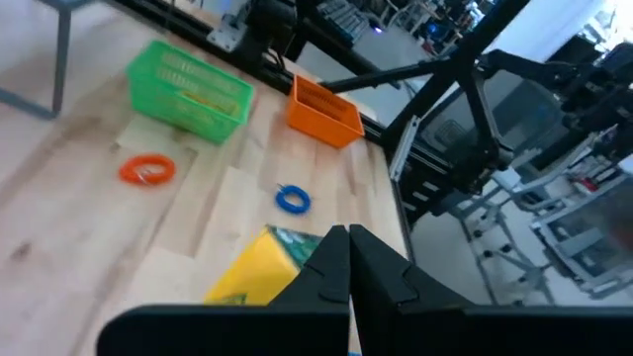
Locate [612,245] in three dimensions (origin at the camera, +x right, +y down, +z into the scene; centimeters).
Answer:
(182.5, 40.2, 197.2)

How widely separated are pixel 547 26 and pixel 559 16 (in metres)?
0.118

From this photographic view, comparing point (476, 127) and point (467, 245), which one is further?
point (467, 245)

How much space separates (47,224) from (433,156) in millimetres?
779

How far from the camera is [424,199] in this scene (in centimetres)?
83.3

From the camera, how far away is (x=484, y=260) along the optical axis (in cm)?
246.0

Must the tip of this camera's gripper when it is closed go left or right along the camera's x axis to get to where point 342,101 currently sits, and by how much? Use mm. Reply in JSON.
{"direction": "right", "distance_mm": 38}

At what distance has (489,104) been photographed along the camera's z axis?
34.22 inches

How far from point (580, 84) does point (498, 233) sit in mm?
2644

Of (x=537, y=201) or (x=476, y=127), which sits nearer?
(x=476, y=127)

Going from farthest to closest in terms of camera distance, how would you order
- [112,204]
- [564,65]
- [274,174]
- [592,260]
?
[592,260]
[564,65]
[274,174]
[112,204]

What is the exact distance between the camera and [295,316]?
0.035 metres

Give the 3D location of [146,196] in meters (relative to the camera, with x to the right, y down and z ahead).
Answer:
(-0.183, 0.016, 0.338)

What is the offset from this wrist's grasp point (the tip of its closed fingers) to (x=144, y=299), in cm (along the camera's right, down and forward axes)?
(-15.9, 8.2, 16.2)

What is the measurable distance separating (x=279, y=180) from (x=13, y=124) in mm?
296

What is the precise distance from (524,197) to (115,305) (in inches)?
112.61

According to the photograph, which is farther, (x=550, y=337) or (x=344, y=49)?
(x=344, y=49)

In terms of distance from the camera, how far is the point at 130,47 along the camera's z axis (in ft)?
1.612

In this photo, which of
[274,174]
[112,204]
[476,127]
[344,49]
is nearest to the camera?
[112,204]

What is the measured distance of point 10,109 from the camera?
0.320 metres

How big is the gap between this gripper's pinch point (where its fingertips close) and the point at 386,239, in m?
0.428

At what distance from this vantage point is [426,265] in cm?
203.2

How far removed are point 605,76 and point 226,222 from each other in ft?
2.120

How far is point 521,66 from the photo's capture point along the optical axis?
0.745 metres

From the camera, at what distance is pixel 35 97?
1.130ft

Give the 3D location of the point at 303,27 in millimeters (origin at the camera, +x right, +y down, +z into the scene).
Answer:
(-46, -436, 902)

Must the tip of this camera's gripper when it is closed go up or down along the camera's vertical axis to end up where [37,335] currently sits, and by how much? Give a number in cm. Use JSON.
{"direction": "down", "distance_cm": 8.8}
